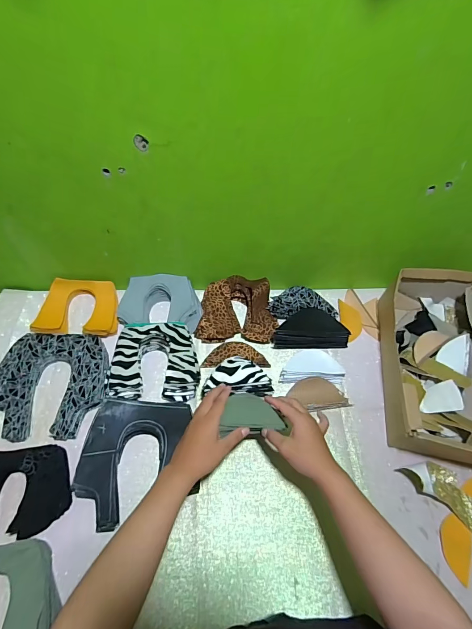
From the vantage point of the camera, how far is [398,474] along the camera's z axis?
22.43 inches

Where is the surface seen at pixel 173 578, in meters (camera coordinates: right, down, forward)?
(-0.089, 0.373, 0.487)

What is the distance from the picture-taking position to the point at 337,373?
646mm

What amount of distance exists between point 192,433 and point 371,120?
498mm

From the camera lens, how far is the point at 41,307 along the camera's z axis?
717mm

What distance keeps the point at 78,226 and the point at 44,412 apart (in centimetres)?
33.7

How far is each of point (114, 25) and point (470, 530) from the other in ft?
2.69

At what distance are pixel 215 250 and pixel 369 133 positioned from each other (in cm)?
32.5

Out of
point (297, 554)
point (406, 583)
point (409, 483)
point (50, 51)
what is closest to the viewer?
point (406, 583)

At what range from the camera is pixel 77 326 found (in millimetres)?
716

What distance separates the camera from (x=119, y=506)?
1.747 feet

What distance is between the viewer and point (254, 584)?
0.49 m

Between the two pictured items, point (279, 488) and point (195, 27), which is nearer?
point (195, 27)

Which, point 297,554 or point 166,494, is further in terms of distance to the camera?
point 297,554

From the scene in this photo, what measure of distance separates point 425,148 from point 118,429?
0.64m

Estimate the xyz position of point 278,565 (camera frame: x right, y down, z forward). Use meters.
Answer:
(0.062, 0.367, 0.503)

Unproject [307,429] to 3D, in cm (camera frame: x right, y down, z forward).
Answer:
(10.0, 16.2, 48.4)

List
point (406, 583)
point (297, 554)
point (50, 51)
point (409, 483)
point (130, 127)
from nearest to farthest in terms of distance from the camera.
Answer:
point (406, 583)
point (50, 51)
point (130, 127)
point (297, 554)
point (409, 483)

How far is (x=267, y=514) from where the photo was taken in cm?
53.8

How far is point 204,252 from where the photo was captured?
2.220 feet

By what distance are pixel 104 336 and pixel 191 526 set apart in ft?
1.22

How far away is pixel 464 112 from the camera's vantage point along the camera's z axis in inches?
18.04

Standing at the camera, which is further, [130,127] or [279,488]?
[279,488]
